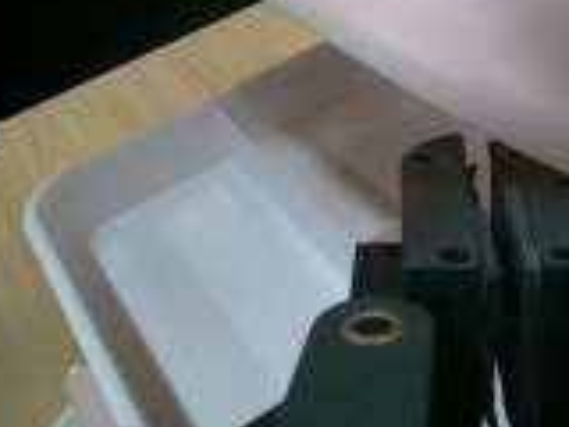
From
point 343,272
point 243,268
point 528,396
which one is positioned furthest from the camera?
point 243,268

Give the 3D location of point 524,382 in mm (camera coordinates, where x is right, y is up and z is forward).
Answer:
(25, -18, 79)

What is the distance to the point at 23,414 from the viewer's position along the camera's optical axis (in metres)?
0.39

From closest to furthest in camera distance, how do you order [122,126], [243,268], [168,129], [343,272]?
[343,272]
[243,268]
[168,129]
[122,126]

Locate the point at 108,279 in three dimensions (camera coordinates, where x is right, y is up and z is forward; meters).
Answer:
(-0.059, -0.022, 0.285)

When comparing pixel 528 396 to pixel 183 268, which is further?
pixel 183 268

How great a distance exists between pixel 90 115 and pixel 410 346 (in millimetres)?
536

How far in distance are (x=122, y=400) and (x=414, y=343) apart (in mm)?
152

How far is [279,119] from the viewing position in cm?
31.9

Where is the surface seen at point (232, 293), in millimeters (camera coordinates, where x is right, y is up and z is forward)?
(-16, -26, 265)

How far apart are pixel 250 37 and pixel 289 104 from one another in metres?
0.30

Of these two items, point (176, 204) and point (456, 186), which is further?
point (176, 204)

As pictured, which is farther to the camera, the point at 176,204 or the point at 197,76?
the point at 197,76

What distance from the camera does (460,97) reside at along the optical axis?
8.7 cm

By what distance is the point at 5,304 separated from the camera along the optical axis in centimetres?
45.2

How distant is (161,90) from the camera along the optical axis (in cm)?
58.0

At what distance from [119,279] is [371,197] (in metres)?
0.09

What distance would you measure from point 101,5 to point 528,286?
103.5 centimetres

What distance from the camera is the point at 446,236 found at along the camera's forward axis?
8.3cm

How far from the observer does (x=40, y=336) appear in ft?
1.40

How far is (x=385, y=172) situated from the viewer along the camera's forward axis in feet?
0.94

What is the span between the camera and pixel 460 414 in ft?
0.26

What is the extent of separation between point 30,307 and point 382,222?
0.25m
